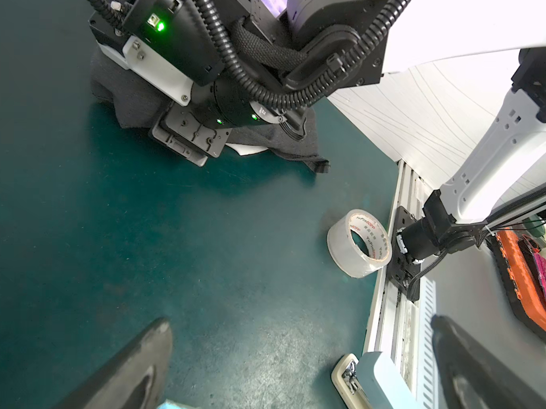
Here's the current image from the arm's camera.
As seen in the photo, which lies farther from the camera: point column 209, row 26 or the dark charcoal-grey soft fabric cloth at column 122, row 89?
The dark charcoal-grey soft fabric cloth at column 122, row 89 is the farther one.
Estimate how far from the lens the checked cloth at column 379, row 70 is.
I can't tell, because I don't see any checked cloth.
